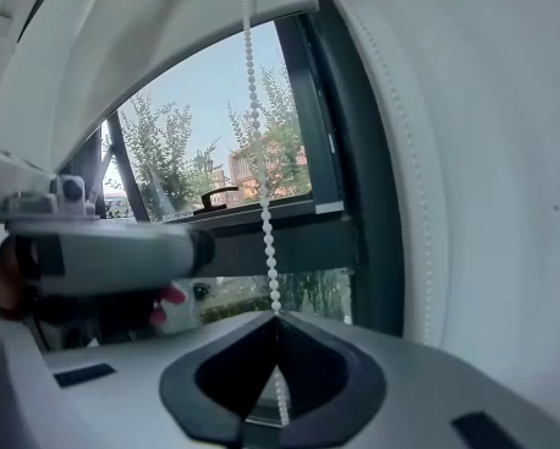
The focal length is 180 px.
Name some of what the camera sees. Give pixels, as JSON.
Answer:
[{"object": "bead chain", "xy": [264, 215]}, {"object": "window", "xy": [206, 143]}]

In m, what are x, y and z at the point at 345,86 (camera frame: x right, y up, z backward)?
(0.066, 0.138, -0.153)

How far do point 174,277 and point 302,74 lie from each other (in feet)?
0.83

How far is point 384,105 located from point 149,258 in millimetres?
204

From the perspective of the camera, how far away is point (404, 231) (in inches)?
6.03

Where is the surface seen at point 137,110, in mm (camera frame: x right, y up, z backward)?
(-487, 387, -473)

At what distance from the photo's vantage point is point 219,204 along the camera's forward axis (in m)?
0.52

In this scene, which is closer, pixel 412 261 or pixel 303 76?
pixel 412 261

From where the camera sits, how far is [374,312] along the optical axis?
0.558ft

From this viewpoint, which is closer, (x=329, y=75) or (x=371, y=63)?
(x=371, y=63)

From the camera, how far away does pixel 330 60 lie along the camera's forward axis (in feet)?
0.51

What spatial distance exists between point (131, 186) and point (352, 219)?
731 mm

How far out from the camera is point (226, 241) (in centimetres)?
25.9

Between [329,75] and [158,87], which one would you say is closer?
[329,75]

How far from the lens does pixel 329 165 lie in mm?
199

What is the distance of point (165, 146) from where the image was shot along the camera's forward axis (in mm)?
491

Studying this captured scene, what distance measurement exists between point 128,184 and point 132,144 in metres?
0.14

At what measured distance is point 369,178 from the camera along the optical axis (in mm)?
158
